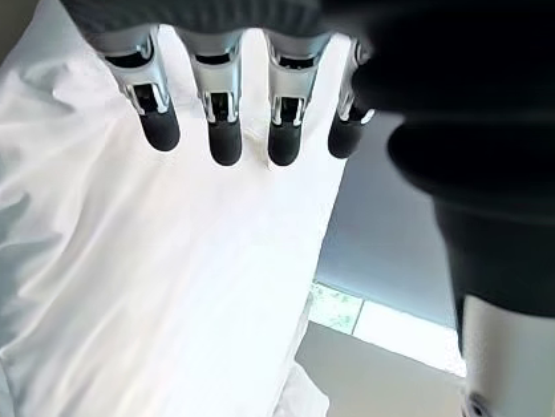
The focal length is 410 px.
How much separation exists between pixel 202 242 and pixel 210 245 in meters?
0.016

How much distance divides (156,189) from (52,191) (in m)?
0.082

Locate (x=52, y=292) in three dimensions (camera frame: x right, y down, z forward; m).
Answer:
(-0.155, 0.058, 0.283)

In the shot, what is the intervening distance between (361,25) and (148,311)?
35.3cm

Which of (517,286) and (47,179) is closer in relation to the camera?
(517,286)

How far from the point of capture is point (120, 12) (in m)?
0.085

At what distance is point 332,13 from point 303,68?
5.8 cm

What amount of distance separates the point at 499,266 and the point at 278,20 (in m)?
0.061

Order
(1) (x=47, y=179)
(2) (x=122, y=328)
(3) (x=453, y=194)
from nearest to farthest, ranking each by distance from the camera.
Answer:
(3) (x=453, y=194)
(1) (x=47, y=179)
(2) (x=122, y=328)

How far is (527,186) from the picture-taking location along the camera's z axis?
60mm

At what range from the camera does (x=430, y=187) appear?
7.1cm

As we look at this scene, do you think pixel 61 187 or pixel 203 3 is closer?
pixel 203 3

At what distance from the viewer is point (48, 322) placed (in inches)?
11.47

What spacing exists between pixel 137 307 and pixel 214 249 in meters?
0.109

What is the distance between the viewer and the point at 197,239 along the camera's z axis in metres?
0.403

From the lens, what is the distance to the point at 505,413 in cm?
8.0

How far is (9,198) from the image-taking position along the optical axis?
23.4 centimetres

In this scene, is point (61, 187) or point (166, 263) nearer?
point (61, 187)

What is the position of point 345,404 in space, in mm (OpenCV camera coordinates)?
(228, 658, 1328)

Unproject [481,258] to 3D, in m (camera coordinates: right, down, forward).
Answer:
(0.037, 0.009, 0.073)

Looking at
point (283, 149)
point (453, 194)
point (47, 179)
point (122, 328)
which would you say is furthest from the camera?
point (122, 328)

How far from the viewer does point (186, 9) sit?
0.080 m

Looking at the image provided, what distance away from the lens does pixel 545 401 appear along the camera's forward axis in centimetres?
7.5
